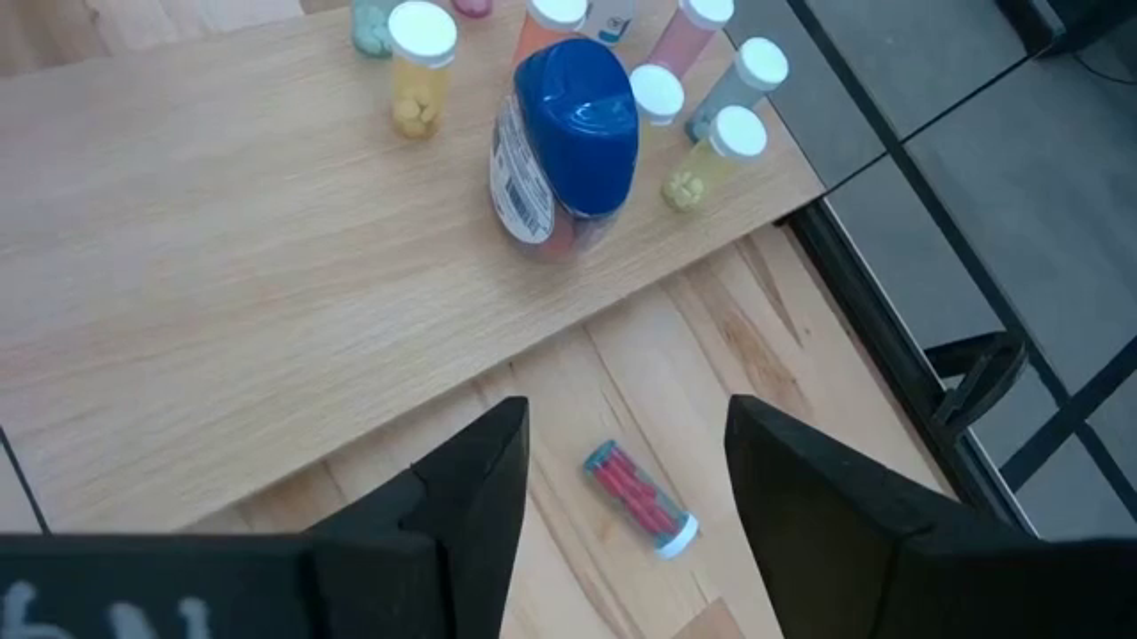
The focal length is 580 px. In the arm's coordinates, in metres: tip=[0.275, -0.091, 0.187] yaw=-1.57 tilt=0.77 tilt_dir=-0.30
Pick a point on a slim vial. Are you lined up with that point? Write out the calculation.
Slim vial: at (668, 524)
Where the gripper would land if lowered vertically: (500, 487)
Error right in the image: about 0.090 m
Error up in the image: about -0.013 m
Image right, in the arm's axes = (cos(yaw), sin(yaw)) = (cos(-1.57), sin(-1.57)) = (0.001, -1.000)
Image up, in the arm's axes = (-sin(yaw), cos(yaw)) = (1.000, 0.001)
Move = error right * image right + error up * image up = 0.090 * (0.001, -1.000) + (-0.013) * (1.000, 0.001) = (-0.013, -0.090) m
Target = tip + move = (0.275, -0.091) + (-0.013, -0.090) = (0.262, -0.181) m
Distance to move = sqrt((-0.013)^2 + (-0.090)^2) = 0.091 m
Lined up (within 0.02 m)? 0.091 >= 0.02, so no
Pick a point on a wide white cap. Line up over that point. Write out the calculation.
Wide white cap: at (413, 34)
Where the gripper would land if lowered vertically: (500, 487)
Error right in the image: about -0.054 m
Error up in the image: about 0.163 m
Image right, in the arm's axes = (cos(yaw), sin(yaw)) = (cos(-1.57), sin(-1.57)) = (0.001, -1.000)
Image up, in the arm's axes = (-sin(yaw), cos(yaw)) = (1.000, 0.001)
Move = error right * image right + error up * image up = -0.054 * (0.001, -1.000) + 0.163 * (1.000, 0.001) = (0.163, 0.054) m
Target = tip + move = (0.275, -0.091) + (0.163, 0.054) = (0.438, -0.037) m
Distance to move = sqrt(0.163^2 + 0.054^2) = 0.172 m
Lined up before moving (within 0.02 m)? 0.172 >= 0.02, so no
